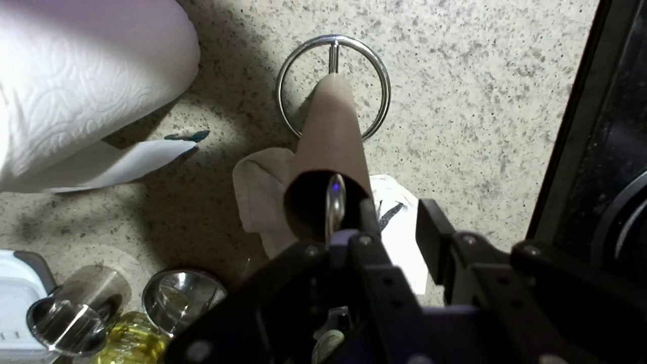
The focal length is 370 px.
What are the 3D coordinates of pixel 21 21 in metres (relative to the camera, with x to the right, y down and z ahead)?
(-0.151, -0.080, 0.184)

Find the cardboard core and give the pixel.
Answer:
(331, 134)

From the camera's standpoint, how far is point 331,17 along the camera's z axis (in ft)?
1.330

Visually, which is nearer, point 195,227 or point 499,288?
point 499,288

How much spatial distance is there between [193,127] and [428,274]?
381 mm

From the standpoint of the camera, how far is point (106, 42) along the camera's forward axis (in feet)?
0.787

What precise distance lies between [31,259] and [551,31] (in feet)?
2.394

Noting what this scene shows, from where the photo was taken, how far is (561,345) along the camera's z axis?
0.074 metres

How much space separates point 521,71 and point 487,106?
5.2 cm

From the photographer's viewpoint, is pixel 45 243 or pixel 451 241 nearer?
pixel 451 241

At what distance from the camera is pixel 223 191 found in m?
0.490

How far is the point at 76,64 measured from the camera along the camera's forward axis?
0.211 m

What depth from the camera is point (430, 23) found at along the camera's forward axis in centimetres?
40.6

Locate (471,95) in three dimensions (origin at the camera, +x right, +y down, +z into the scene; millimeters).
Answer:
(170, -103, 436)

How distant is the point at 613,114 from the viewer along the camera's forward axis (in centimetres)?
39.9

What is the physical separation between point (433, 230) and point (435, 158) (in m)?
0.345

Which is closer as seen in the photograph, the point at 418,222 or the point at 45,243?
the point at 418,222

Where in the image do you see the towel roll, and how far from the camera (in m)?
(96, 76), 0.229 m

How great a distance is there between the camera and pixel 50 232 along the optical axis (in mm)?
517

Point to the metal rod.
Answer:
(334, 201)
